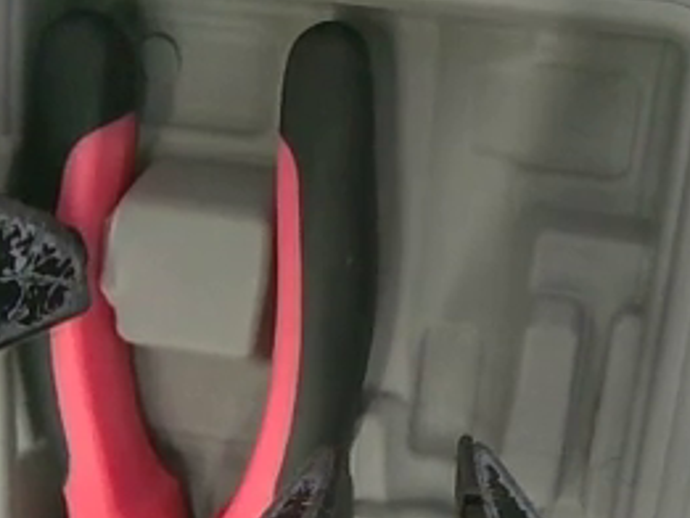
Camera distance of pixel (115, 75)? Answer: 175 millimetres
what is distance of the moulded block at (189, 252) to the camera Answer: 178 millimetres
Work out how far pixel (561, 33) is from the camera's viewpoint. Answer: 161 millimetres
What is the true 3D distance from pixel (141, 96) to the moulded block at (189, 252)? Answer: 29 millimetres
